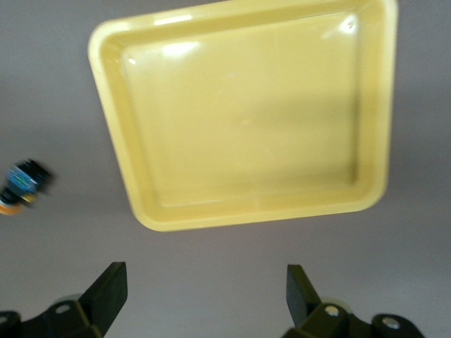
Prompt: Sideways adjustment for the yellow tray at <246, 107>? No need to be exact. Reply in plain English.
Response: Laterally, the yellow tray at <246, 107> lies away from the gripper tips by 4cm right.

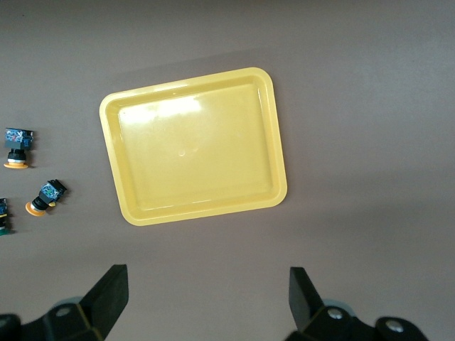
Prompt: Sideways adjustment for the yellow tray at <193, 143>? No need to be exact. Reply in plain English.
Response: Laterally, the yellow tray at <193, 143> lies away from the gripper tips by 6cm left.

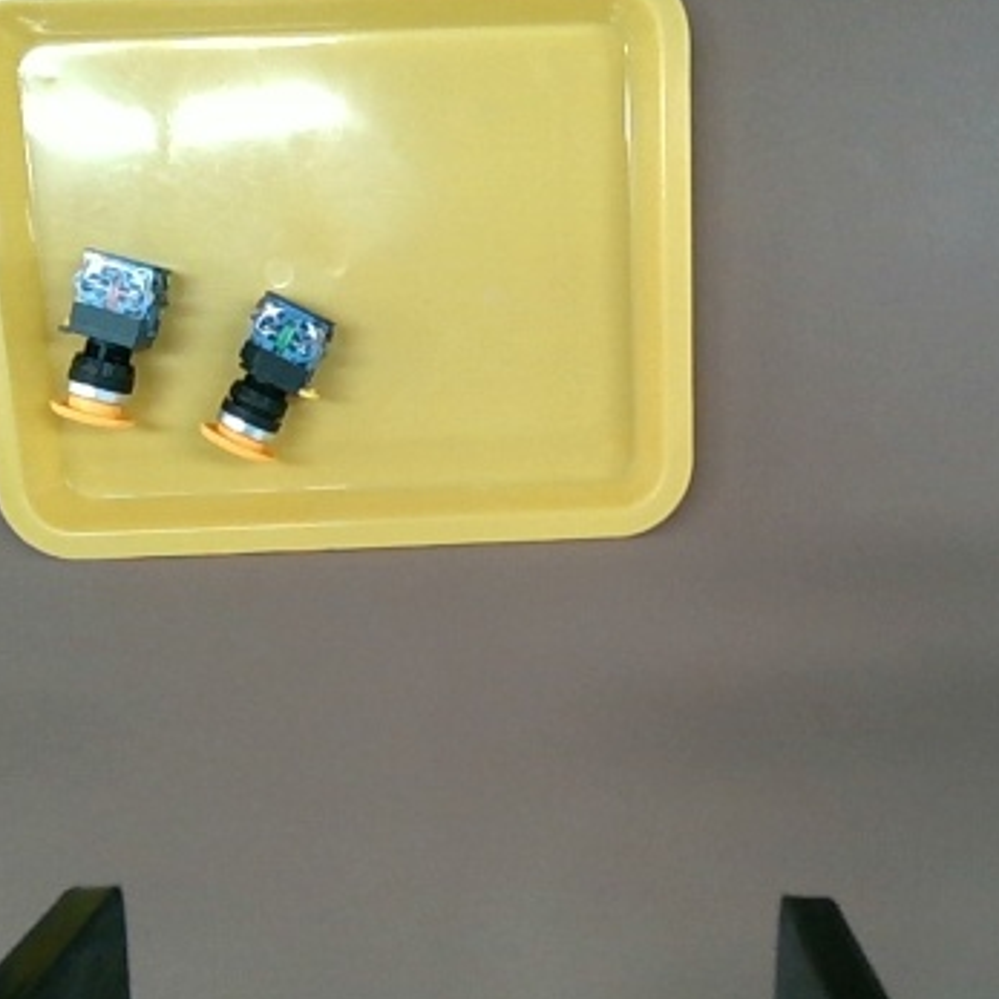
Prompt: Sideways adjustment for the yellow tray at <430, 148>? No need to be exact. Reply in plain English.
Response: Laterally, the yellow tray at <430, 148> lies away from the gripper tips by 4cm left.

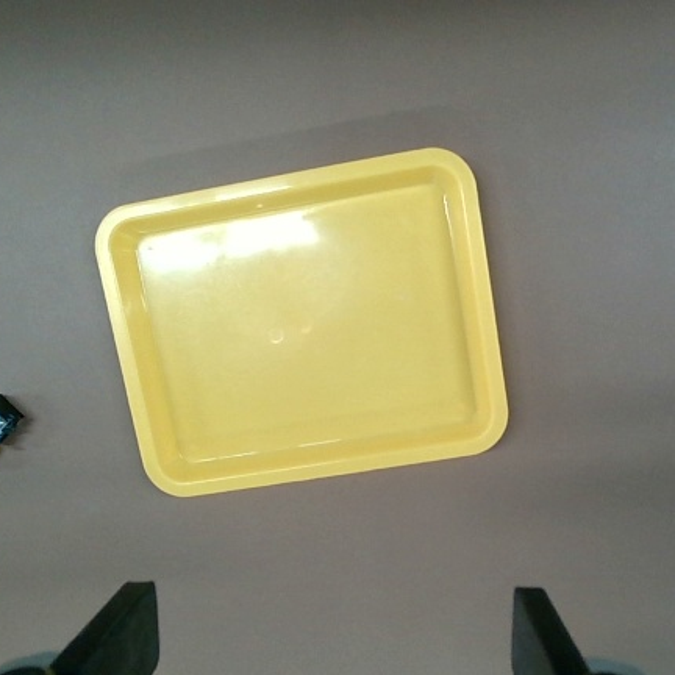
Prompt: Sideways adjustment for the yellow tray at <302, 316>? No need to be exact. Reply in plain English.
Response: Laterally, the yellow tray at <302, 316> lies away from the gripper tips by 6cm left.

